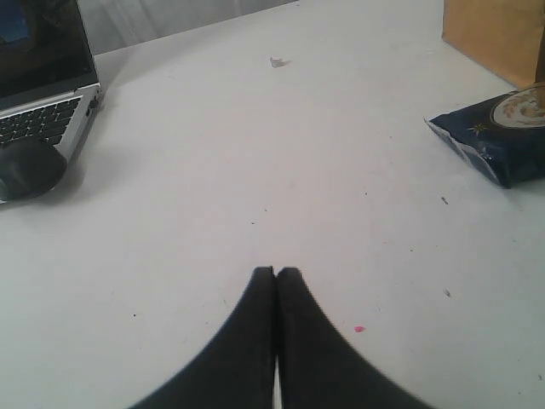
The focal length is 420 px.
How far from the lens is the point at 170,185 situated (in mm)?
403

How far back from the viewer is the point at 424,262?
0.272 meters

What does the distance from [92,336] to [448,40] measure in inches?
17.76

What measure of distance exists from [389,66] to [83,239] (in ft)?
1.197

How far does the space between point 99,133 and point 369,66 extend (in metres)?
0.336

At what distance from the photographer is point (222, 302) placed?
0.286 m

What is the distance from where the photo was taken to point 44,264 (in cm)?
36.1

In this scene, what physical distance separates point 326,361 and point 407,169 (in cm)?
29.0

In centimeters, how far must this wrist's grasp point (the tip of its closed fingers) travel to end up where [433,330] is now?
15.6

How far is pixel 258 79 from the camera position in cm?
53.0

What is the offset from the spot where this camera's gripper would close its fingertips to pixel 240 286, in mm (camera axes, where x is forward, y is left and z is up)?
(172, 23, -38)

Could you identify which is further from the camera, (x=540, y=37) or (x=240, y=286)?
(x=540, y=37)

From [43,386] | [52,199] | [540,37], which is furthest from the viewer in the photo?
[52,199]

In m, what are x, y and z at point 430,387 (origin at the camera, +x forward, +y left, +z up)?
(0.216, -0.081, -0.102)

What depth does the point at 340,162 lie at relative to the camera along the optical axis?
36.8 centimetres

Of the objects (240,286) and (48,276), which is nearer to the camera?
(240,286)

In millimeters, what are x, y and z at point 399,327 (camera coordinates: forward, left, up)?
(243, -74, -82)

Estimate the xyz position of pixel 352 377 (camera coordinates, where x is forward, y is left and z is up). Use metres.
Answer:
(0.067, -0.013, -0.030)

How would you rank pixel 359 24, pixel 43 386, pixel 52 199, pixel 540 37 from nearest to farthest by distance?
pixel 43 386, pixel 540 37, pixel 52 199, pixel 359 24

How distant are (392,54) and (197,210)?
29.9 centimetres

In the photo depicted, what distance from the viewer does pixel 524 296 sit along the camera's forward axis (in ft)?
0.787

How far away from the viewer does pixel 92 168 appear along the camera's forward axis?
46.2 centimetres

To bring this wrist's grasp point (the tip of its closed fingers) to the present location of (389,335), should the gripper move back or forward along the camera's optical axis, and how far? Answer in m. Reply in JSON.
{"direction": "forward", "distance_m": 0.121}

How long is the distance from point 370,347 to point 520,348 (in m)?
0.076

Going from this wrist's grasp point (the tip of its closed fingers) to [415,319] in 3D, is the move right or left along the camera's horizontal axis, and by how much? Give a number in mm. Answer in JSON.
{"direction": "right", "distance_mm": 82}

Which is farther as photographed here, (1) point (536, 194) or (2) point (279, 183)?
(2) point (279, 183)

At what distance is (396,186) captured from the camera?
0.329m
